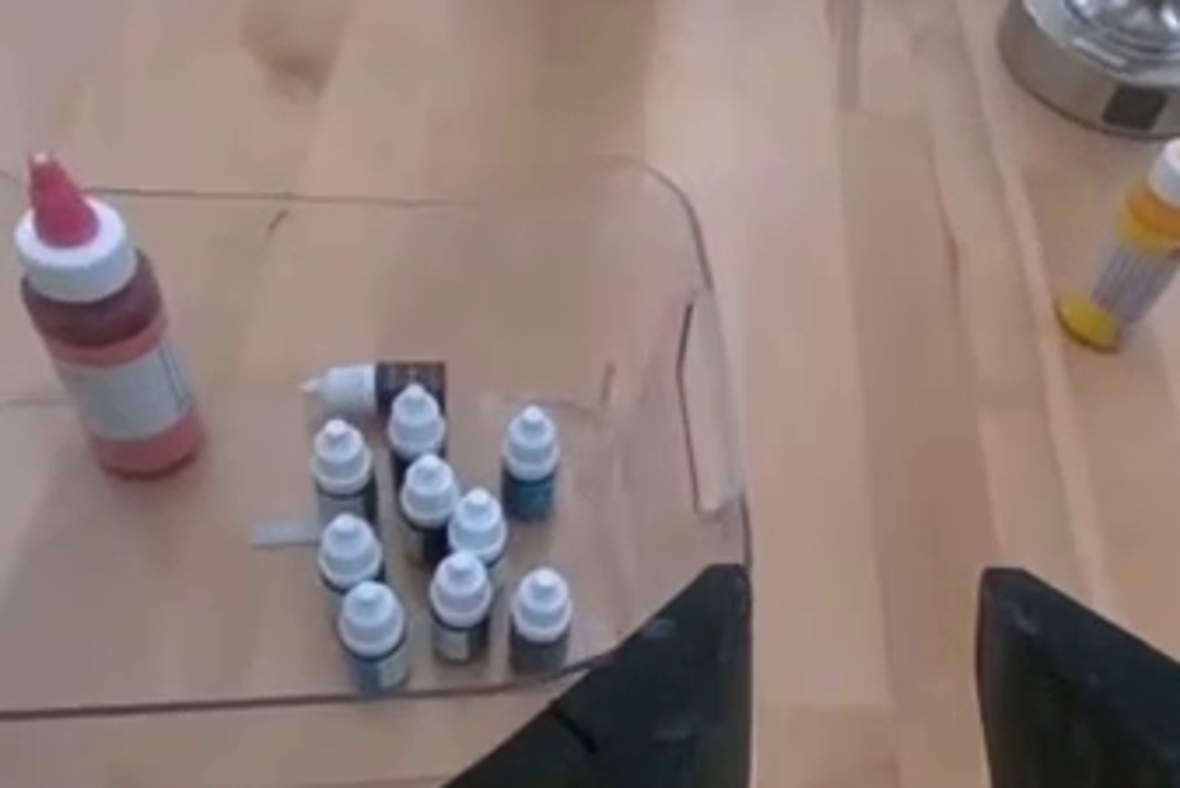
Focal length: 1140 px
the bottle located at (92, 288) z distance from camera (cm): 30.6
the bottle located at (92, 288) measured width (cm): 3.3
